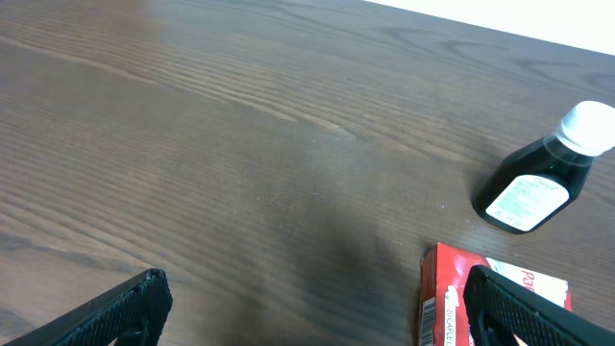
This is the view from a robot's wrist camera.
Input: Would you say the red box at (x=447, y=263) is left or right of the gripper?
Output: Right.
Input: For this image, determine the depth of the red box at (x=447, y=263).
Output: ~20.5 centimetres.
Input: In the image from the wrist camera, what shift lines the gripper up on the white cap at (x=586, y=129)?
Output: Right 16.9 centimetres, up 1.4 centimetres.
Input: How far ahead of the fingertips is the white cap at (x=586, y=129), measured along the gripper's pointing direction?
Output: ~11.0 centimetres.
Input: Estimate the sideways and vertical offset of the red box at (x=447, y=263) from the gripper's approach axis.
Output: Right 9.2 centimetres, down 7.2 centimetres.
